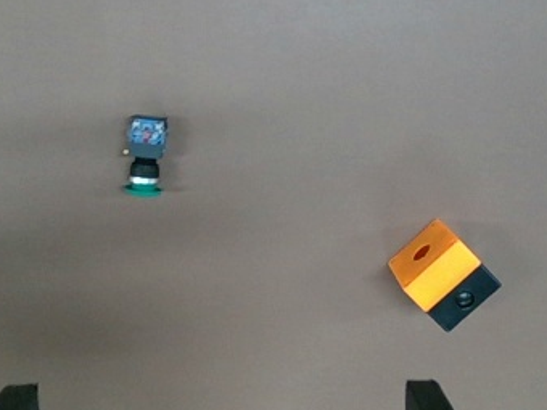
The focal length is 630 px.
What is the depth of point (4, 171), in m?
0.641
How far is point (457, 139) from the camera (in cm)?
64.1
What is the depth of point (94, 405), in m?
0.698
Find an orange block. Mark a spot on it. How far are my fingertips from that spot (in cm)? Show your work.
Where the fingertips would meet: pixel (223, 393), depth ≈ 16.4 cm
Orange block: pixel (433, 261), depth ≈ 59.4 cm
Ahead = object depth - fingertip depth = 59.4 - 16.4 = 43.0 cm
Right of the fingertips ≈ 17.3 cm
Down from the fingertips ≈ 3.1 cm
Distance = sqrt(ahead^2 + right^2 + down^2) = sqrt(43.0^2 + 17.3^2 + 3.1^2) = 46.5 cm
